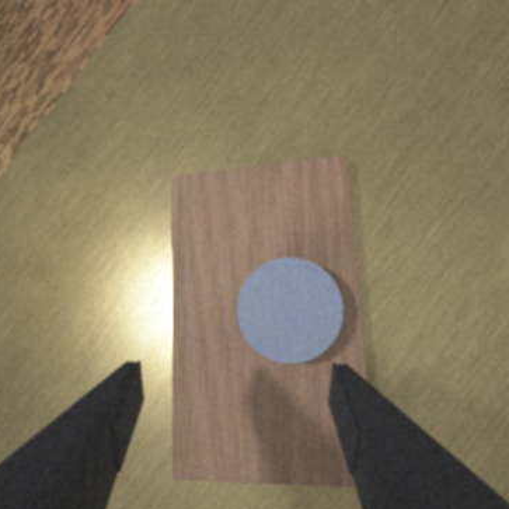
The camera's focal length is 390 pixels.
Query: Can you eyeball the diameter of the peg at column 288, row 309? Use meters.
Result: approx. 0.046 m
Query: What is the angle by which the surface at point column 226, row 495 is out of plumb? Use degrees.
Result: approx. 90 degrees
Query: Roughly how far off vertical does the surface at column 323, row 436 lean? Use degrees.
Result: approx. 90 degrees
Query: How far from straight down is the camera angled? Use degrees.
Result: approx. 15 degrees
